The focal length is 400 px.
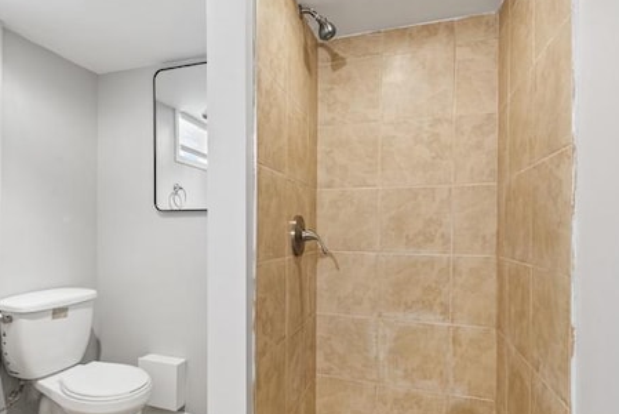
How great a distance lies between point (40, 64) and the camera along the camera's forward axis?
204 cm

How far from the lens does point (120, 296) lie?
7.51 feet

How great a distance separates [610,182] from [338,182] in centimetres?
116

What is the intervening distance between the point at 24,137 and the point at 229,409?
1784mm

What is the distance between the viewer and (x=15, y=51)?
1.90 metres

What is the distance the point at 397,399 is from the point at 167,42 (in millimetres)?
2108

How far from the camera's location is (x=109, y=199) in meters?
2.37

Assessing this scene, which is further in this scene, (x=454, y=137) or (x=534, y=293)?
(x=454, y=137)

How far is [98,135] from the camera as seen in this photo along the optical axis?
7.87 ft

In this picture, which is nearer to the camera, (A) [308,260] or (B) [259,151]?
(B) [259,151]

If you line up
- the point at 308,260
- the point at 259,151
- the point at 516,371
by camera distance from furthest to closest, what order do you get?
1. the point at 308,260
2. the point at 516,371
3. the point at 259,151

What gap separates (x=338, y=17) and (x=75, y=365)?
214cm

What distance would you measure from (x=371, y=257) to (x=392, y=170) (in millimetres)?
402

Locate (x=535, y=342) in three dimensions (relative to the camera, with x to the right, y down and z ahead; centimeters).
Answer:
(65, 40, 122)

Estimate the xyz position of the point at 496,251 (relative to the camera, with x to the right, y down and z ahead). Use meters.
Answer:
(0.77, 0.19, 1.76)

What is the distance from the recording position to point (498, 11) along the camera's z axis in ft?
5.93

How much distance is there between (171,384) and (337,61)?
1.89 metres

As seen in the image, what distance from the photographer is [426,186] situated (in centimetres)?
182

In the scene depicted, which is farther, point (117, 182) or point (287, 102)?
point (117, 182)

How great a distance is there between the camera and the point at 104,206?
93.4 inches

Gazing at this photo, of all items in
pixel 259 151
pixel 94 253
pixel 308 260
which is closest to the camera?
pixel 259 151

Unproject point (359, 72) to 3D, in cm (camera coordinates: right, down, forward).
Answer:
(22, -61, 191)

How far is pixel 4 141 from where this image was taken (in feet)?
5.98
